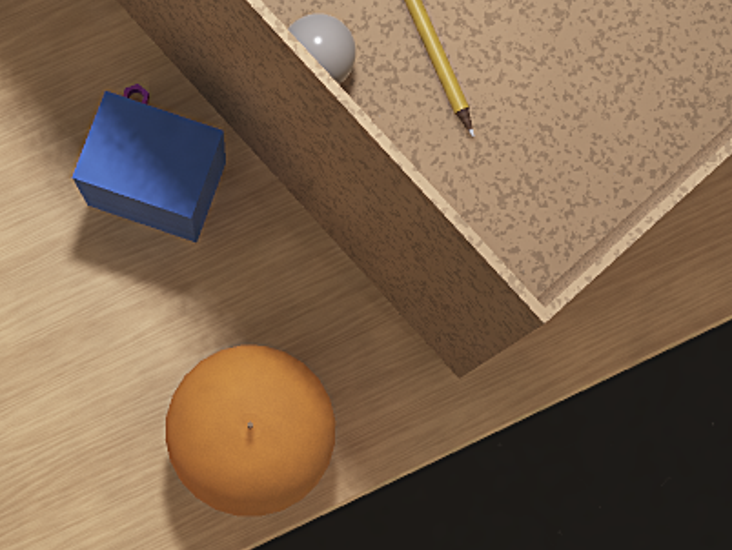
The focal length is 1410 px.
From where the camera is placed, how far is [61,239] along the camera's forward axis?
28.69 inches

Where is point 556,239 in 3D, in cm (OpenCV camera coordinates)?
(9.9, -1.9, 74.6)

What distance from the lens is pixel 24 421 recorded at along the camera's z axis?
2.336 feet

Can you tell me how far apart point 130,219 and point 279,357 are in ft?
0.404

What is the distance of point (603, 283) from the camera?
747mm

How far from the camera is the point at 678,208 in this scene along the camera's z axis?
29.78 inches

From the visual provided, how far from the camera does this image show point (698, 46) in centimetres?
76.9

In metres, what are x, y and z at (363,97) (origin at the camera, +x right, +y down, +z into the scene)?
(-0.001, -0.094, 0.750)

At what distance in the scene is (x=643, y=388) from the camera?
1.697 metres

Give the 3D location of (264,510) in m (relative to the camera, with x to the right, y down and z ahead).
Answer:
(-0.048, 0.111, 0.664)

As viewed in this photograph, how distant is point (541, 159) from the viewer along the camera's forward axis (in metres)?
0.752

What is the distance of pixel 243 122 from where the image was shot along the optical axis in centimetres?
70.9

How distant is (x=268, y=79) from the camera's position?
0.593 metres
